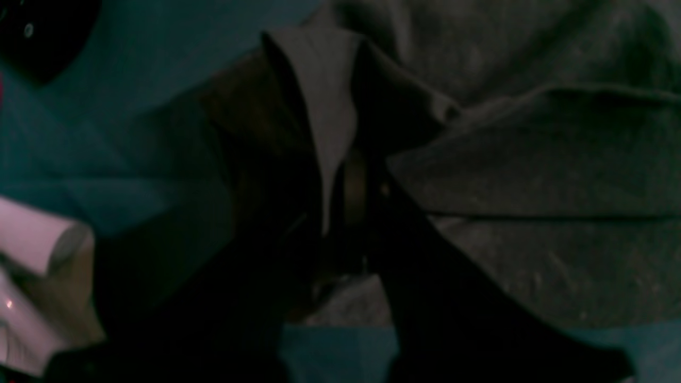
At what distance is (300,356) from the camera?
0.132 m

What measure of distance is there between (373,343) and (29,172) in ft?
0.530

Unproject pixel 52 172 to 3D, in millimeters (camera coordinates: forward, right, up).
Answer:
(117, -121, 9)

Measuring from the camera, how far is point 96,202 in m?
0.119

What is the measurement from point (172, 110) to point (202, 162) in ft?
0.071

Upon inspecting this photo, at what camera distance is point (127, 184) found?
0.383 ft

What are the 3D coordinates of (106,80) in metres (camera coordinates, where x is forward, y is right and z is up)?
(0.107, -0.090, 0.043)

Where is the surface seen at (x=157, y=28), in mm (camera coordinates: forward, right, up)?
(101, -67, 58)

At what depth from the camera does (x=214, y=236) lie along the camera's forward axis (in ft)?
0.395

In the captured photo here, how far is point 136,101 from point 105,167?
0.031 metres

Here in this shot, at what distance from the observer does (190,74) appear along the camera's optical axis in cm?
10.4

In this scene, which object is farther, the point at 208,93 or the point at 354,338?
the point at 354,338

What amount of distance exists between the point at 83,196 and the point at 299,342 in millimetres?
110

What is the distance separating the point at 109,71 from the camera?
106 mm

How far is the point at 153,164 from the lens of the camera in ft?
0.373

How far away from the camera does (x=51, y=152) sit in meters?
0.115

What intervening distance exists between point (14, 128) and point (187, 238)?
0.080 m

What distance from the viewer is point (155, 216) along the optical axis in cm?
11.9

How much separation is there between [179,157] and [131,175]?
2.2 centimetres

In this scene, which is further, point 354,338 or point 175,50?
point 354,338
